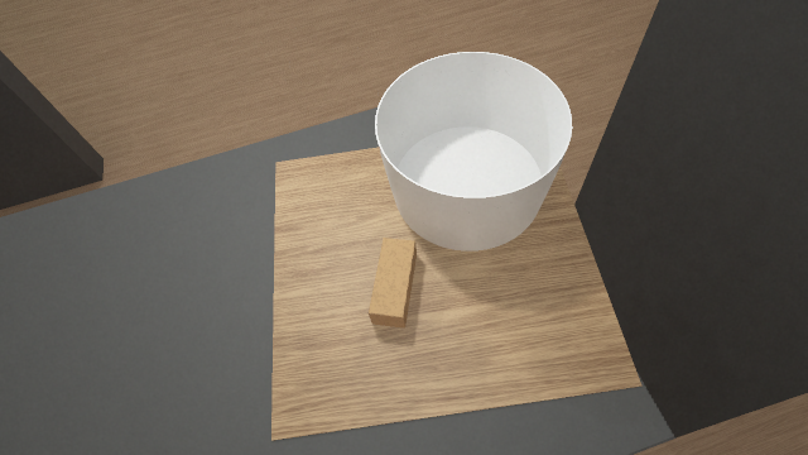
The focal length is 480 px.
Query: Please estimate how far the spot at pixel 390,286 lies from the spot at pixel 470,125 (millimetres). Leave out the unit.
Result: 264
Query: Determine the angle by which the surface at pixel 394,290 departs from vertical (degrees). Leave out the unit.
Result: 90
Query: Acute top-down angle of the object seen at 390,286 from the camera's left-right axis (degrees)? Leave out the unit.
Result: 81
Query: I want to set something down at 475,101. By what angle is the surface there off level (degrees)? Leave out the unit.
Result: 85
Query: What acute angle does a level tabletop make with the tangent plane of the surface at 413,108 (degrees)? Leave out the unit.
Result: 86
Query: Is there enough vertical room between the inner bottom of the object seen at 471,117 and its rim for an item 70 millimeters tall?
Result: yes
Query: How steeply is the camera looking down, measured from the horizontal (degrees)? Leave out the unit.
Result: 59
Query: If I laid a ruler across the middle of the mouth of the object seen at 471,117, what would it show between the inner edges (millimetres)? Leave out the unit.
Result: 202
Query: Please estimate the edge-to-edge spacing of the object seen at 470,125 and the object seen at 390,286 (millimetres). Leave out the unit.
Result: 19
